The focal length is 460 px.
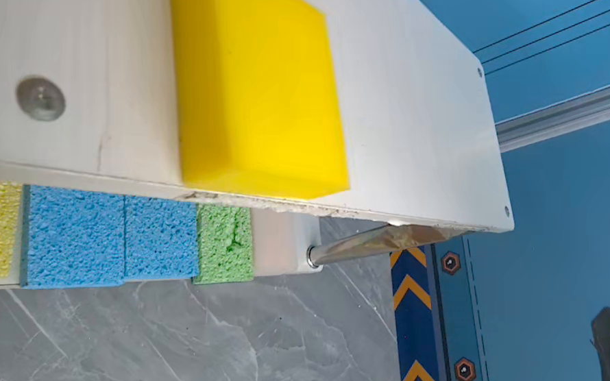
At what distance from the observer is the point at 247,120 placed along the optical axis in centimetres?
17.3

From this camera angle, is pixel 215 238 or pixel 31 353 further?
pixel 215 238

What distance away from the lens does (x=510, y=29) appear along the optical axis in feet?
2.037

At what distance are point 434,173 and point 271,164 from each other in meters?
0.214

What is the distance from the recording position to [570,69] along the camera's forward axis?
28.02 inches

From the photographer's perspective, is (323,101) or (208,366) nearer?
(323,101)

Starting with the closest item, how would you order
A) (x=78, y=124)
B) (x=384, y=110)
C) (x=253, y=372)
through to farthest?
(x=78, y=124) → (x=384, y=110) → (x=253, y=372)

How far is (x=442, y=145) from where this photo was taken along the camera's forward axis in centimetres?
38.3

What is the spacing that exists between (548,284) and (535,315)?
59 millimetres

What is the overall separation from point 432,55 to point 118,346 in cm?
41.6

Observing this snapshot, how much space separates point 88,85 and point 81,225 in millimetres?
299

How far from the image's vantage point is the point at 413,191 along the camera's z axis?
0.322m

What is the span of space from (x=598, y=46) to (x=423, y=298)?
1.831 feet

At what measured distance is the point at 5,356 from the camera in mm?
438

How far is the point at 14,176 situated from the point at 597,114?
889 mm

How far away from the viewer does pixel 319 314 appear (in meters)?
0.746

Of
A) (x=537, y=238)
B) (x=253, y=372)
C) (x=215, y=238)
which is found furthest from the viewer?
(x=537, y=238)

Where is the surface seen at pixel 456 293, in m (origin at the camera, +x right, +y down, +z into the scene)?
(0.312, 0.196, 0.909)

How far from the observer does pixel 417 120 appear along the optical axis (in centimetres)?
35.3

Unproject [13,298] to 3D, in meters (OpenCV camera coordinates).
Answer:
(-0.251, 0.088, 0.452)

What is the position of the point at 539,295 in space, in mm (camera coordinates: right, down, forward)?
(435, 182, 800)

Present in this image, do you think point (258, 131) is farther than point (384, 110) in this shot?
No

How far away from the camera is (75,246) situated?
1.379 feet
